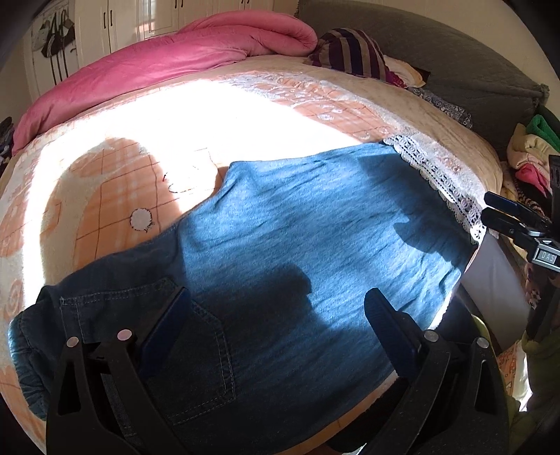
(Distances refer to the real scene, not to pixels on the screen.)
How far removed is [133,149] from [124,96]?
431 mm

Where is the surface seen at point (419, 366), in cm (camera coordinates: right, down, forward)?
(5.0, 4.8, 5.3)

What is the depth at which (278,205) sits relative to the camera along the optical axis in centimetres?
19.1

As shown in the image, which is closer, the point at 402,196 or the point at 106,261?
the point at 106,261

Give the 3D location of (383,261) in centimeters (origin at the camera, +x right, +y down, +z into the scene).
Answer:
(8.9, 2.5, 16.7)

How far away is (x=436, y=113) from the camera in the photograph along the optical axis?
620mm

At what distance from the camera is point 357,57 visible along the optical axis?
0.716 metres

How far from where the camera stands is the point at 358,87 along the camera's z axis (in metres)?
0.566

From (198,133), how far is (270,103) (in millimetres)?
173

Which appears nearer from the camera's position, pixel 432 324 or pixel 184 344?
pixel 184 344

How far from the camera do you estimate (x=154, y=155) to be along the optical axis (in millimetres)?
244

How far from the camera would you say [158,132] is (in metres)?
0.283

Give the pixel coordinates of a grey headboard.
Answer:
[455,60]

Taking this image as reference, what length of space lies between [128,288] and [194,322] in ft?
0.179

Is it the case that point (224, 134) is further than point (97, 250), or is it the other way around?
point (224, 134)

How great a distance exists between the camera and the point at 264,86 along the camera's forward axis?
442mm

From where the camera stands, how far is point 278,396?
0.104 meters

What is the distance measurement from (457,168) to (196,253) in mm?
483
